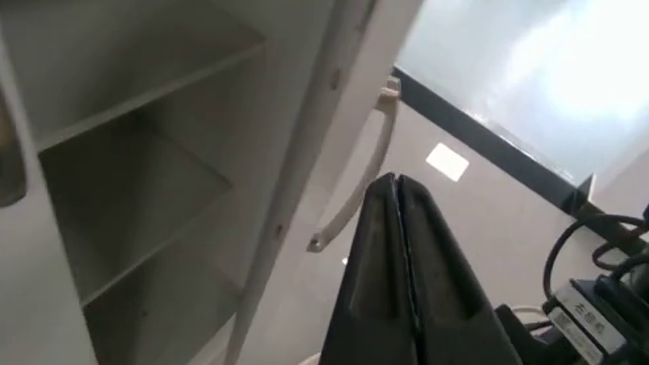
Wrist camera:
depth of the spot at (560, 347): 0.252 meters.
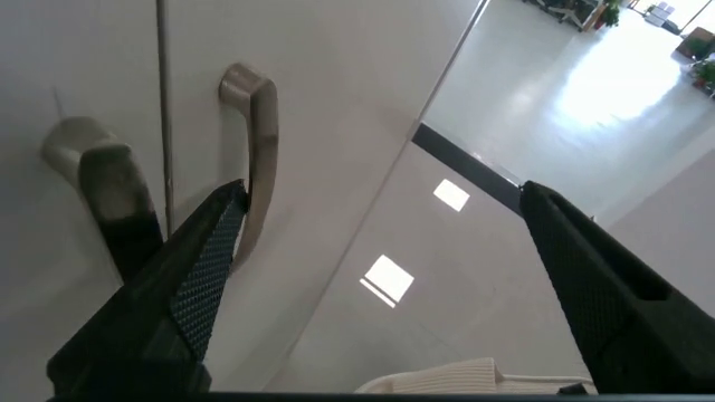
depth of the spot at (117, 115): 0.082 meters.
